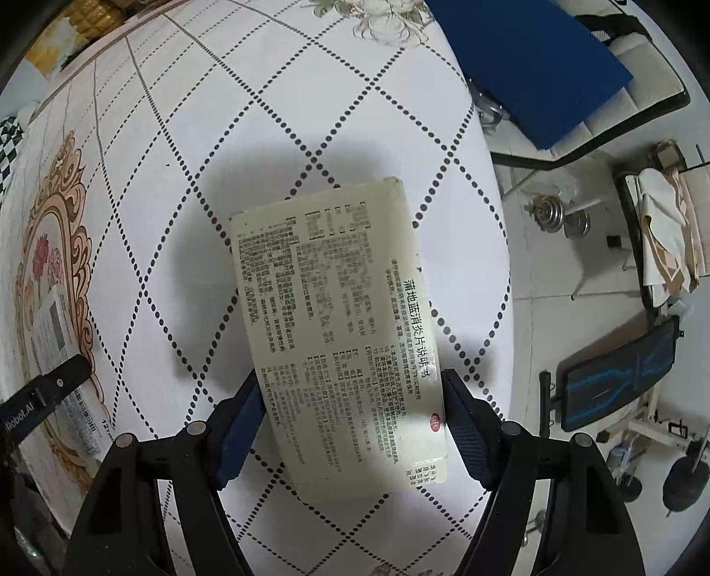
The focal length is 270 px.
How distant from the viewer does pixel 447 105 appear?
10.8 cm

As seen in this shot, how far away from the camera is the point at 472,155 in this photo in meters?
0.110

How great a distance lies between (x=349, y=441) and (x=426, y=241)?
9.2cm

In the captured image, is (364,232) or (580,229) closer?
(364,232)

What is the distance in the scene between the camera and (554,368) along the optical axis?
0.853 meters

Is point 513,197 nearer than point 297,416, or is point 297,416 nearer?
point 297,416

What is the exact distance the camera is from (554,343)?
0.858 m

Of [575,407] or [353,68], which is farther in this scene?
[575,407]

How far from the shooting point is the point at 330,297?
0.341 feet

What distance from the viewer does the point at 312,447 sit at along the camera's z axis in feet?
0.346

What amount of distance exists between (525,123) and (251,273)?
1.887ft

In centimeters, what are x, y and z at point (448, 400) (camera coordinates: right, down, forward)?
(4.1, 4.2, 10.6)

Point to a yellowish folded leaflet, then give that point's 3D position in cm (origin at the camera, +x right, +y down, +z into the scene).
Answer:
[337,328], at (-0.5, 1.1, 10.5)

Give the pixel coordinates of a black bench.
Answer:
(621, 372)

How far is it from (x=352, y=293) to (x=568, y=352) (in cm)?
119.0

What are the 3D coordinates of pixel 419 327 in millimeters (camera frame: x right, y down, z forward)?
(26, 10, 104)

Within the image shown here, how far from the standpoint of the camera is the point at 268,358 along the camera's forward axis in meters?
0.106

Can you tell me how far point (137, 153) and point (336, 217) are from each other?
0.462 feet

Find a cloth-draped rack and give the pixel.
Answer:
(666, 235)

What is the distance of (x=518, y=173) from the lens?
2.429 feet

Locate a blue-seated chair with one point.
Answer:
[533, 67]

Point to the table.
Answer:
[222,155]
